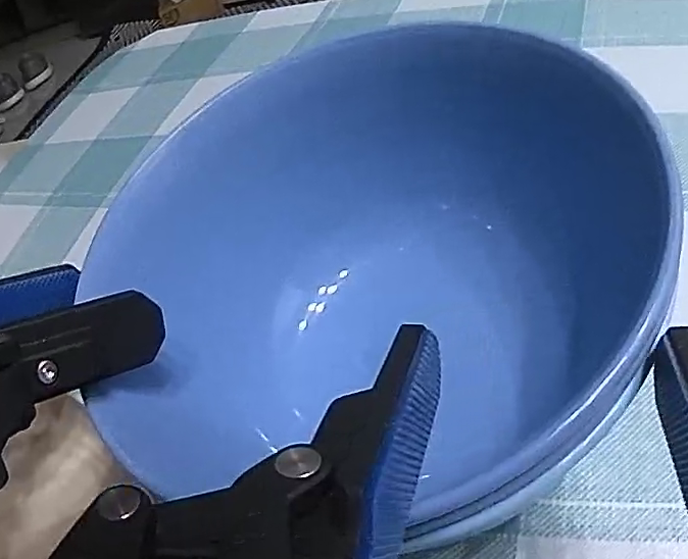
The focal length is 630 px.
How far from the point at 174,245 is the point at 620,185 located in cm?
15.5

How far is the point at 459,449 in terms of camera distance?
7.08 inches

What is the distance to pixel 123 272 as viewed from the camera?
208 millimetres

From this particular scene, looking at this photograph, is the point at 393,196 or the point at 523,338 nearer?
the point at 523,338

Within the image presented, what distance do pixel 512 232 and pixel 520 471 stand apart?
11.7 centimetres

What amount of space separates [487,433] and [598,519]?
6.3 cm

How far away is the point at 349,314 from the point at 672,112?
231mm

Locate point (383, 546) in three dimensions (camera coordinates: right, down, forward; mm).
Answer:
(3, 37, 83)

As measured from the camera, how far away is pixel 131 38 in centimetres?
224.2

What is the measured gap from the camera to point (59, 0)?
2.471m

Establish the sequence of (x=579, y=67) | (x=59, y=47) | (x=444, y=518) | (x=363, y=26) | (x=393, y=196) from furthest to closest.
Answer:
(x=59, y=47) → (x=363, y=26) → (x=393, y=196) → (x=579, y=67) → (x=444, y=518)

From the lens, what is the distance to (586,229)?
186mm

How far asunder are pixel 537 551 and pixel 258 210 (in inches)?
6.39

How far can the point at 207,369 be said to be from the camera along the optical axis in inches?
8.22

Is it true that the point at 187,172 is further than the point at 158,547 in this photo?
Yes

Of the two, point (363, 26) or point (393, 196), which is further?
point (363, 26)

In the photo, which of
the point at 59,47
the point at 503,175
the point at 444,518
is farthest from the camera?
the point at 59,47

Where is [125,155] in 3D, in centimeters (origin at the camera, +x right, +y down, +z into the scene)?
(-18.4, -9.2, 48.6)

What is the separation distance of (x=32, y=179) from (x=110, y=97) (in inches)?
4.67

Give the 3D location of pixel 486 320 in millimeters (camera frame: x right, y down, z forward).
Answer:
(48, 14, 208)

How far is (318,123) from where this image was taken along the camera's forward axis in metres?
0.243

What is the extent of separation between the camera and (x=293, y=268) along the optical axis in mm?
246

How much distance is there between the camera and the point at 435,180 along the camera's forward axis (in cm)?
23.7
